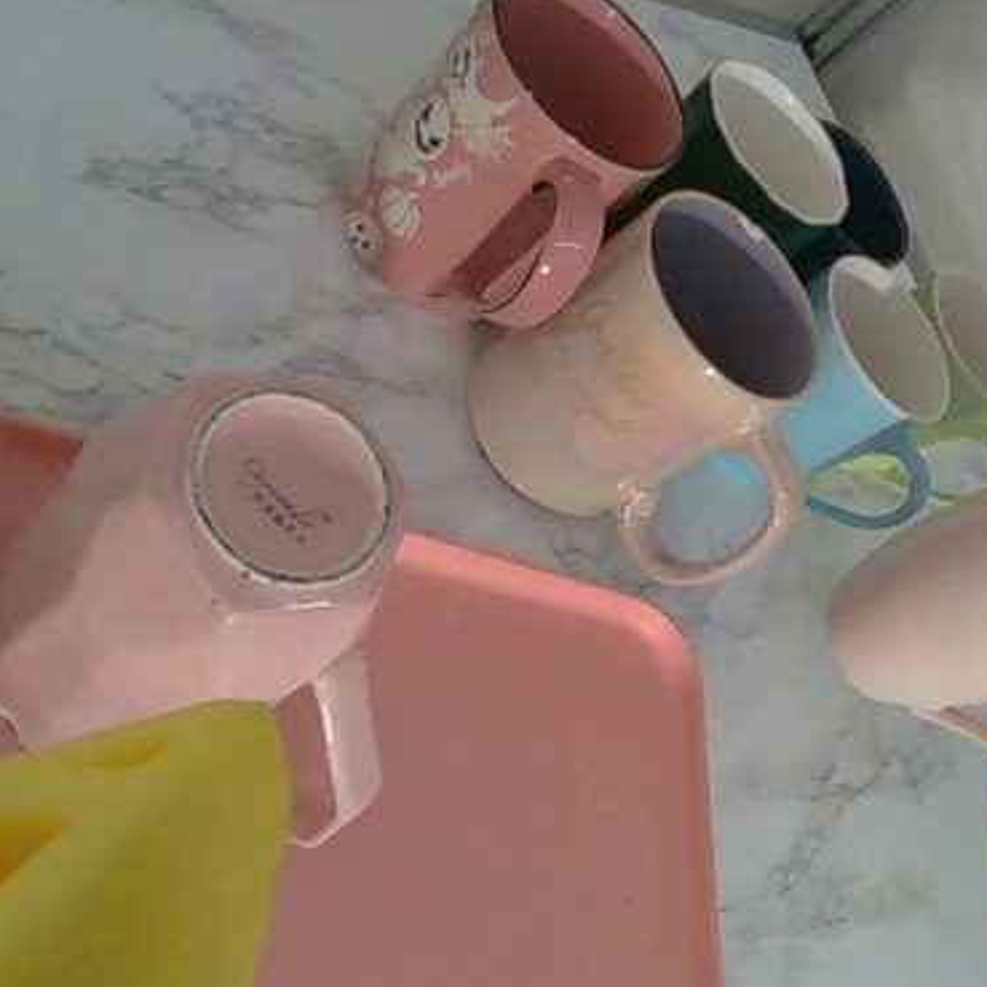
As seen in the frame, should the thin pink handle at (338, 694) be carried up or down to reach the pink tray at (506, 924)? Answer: down
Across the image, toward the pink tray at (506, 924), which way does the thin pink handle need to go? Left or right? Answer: right
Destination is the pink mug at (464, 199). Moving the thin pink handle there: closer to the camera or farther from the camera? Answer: farther
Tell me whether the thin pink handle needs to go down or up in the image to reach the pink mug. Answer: up
